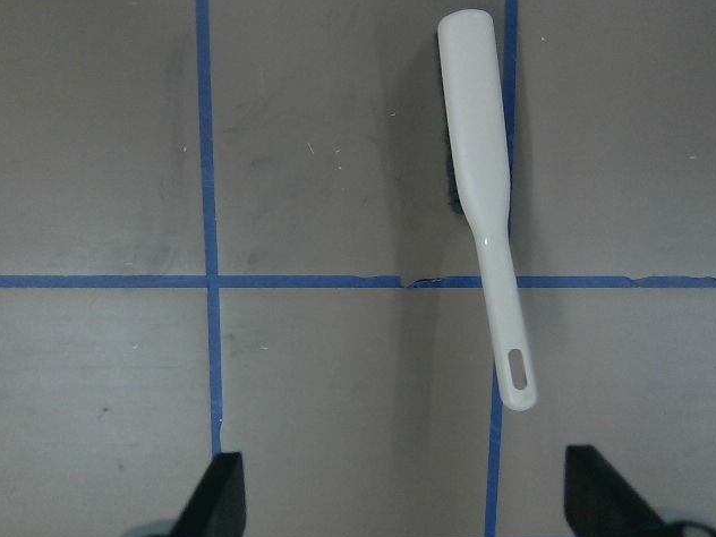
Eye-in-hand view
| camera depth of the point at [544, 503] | 18.3 inches |
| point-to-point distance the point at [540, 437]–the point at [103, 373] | 14.8 inches |
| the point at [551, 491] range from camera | 18.2 inches |
